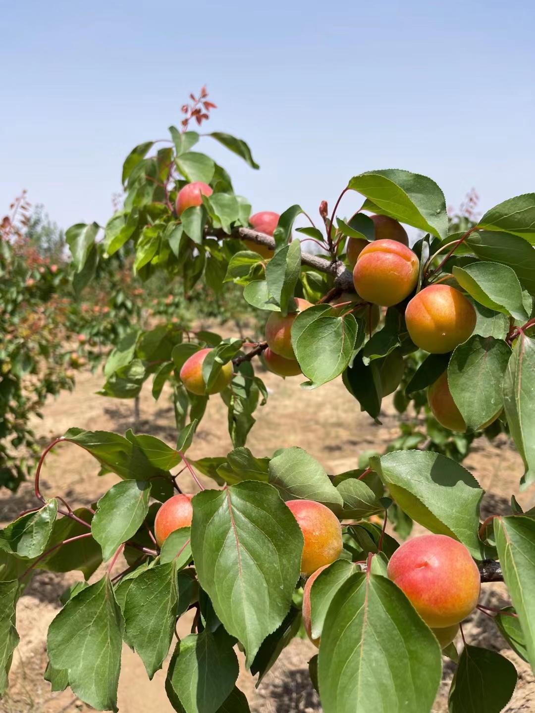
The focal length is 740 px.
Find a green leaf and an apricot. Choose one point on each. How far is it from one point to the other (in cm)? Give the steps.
Green leaf: pixel (246, 558), depth ≈ 38.7 cm
Apricot: pixel (437, 578), depth ≈ 36.1 cm
Offset in the image plane ≈ 9.3 cm
Depth offset = 38.7 - 36.1 = 2.6 cm
Straight-line distance = √(offset in the image plane² + depth offset²) = √(9.3² + 2.6²) = 9.7 cm
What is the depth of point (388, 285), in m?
0.45
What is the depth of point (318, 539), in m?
0.41
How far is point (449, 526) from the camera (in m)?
0.39
